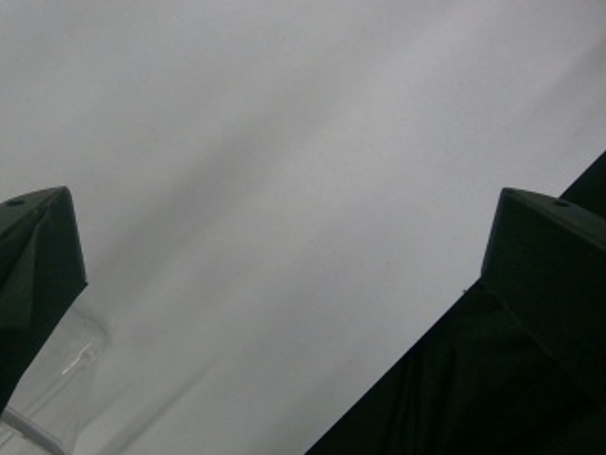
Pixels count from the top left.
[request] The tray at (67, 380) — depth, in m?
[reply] 0.165 m
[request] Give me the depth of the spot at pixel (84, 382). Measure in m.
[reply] 0.167 m
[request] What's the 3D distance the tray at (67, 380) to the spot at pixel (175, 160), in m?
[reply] 0.104 m
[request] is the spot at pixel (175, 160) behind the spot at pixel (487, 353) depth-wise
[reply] No
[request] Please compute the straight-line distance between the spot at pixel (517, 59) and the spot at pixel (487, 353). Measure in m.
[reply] 0.207 m
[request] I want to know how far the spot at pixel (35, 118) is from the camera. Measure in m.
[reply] 0.144 m
